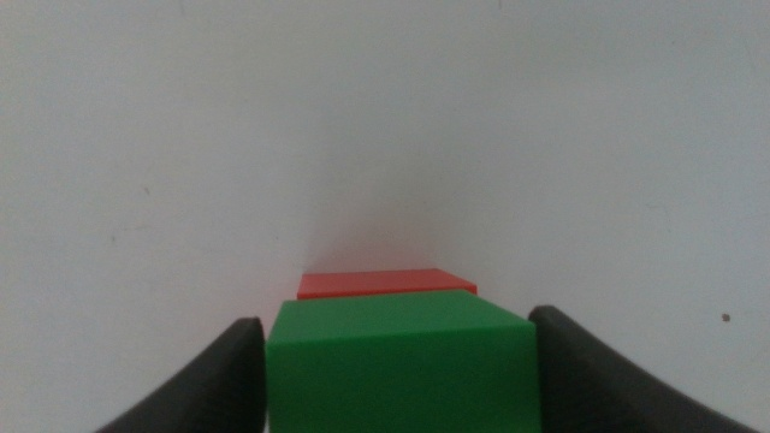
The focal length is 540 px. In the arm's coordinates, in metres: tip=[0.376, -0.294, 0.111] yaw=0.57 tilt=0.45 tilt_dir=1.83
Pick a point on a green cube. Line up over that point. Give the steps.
Green cube: at (401, 368)
Spot straight below the gripper: (408, 350)
Gap right in the picture ≈ -0.004 m
Gap up in the picture ≈ 0.000 m
Picture right, in the arm's axes = (cos(yaw), sin(yaw)) = (cos(0.57), sin(0.57)) = (0.842, 0.540)
Picture up, in the arm's axes = (-sin(yaw), cos(yaw)) = (-0.540, 0.842)
Move = gap right × picture right + gap up × picture up = -0.004 × (0.842, 0.540) + 0.000 × (-0.540, 0.842) = (-0.003, -0.002) m
New position = tip + move = (0.376, -0.294) + (-0.003, -0.002) = (0.373, -0.296) m
Length of the move = √((-0.003)² + (-0.002)²) = 0.004 m
Lined up before the move (within 0.02 m)? 0.004 < 0.02, so yes
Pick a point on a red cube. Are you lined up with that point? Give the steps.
Red cube: at (385, 285)
Spot straight below the gripper: (408, 350)
Gap right in the picture ≈ 0.004 m
Gap up in the picture ≈ 0.009 m
Picture right, in the arm's axes = (cos(yaw), sin(yaw)) = (cos(0.57), sin(0.57)) = (0.842, 0.540)
Picture up, in the arm's axes = (-sin(yaw), cos(yaw)) = (-0.540, 0.842)
Move = gap right × picture right + gap up × picture up = 0.004 × (0.842, 0.540) + 0.009 × (-0.540, 0.842) = (-0.001, 0.010) m
New position = tip + move = (0.376, -0.294) + (-0.001, 0.010) = (0.375, -0.284) m
Length of the move = √((-0.001)² + 0.010²) = 0.010 m
Lined up (within 0.02 m)? 0.010 < 0.02, so yes
